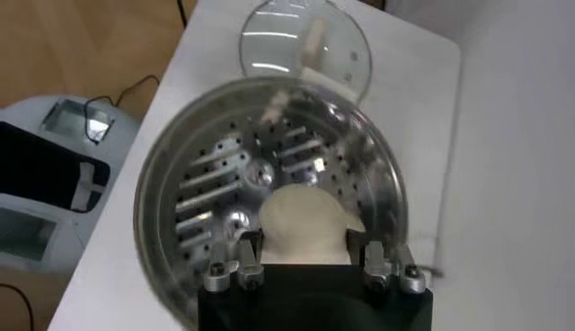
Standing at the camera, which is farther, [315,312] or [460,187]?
[460,187]

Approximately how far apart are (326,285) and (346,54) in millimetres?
566

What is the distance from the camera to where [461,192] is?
0.56 metres

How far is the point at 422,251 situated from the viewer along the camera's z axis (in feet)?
1.84

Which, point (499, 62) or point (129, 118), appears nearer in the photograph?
point (499, 62)

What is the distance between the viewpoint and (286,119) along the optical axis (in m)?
0.41

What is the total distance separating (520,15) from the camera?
0.57 metres

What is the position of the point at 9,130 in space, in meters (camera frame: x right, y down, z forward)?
(-0.676, -0.086, 0.701)

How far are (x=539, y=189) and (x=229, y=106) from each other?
0.45 metres

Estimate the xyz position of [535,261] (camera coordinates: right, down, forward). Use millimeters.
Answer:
(327, 126, 390)

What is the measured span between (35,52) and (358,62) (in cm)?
132.7

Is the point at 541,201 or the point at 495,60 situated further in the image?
the point at 495,60

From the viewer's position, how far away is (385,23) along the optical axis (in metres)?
0.66

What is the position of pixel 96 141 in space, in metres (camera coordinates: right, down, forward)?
(-0.672, -0.087, 1.010)

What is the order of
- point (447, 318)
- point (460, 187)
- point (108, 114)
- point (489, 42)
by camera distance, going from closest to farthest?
point (447, 318) < point (460, 187) < point (489, 42) < point (108, 114)

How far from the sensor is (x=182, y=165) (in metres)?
0.37

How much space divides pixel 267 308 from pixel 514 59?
649 mm

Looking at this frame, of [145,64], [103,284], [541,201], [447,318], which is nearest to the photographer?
[541,201]

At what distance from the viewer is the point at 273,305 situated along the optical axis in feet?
0.43

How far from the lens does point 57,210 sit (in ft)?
2.89

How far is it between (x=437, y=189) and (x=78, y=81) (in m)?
1.37

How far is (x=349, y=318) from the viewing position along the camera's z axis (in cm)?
12.4

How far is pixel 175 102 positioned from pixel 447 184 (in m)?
0.56
